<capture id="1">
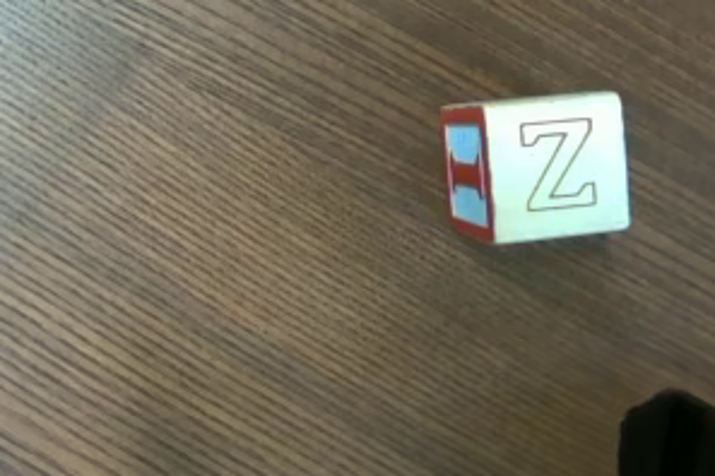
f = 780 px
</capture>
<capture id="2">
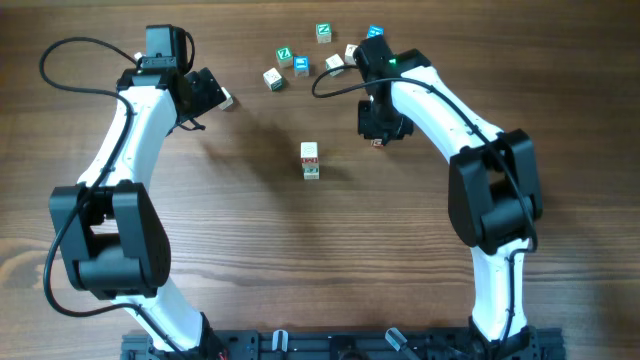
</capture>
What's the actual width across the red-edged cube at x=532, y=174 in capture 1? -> 3.9 centimeters.
